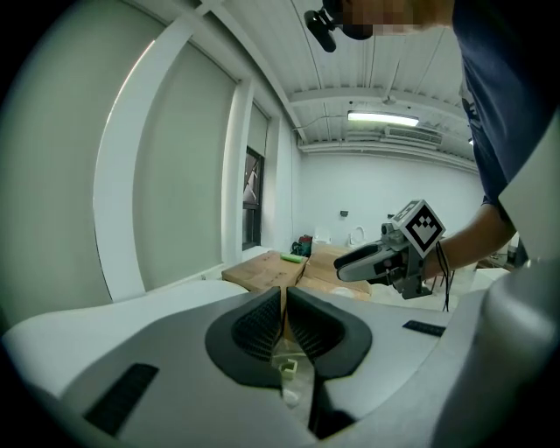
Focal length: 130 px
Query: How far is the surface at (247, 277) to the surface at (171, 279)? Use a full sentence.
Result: From the surface at (247, 277) to the surface at (171, 279) it is 591 mm.
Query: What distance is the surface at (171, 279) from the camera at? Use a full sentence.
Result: The distance between the lens and the surface at (171, 279) is 772 mm.
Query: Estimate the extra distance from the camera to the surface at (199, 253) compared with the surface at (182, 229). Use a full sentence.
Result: The range offset of the surface at (199, 253) beyond the surface at (182, 229) is 154 mm.
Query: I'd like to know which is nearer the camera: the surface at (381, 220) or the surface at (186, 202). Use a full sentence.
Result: Between the surface at (381, 220) and the surface at (186, 202), the one closer to the camera is the surface at (186, 202).
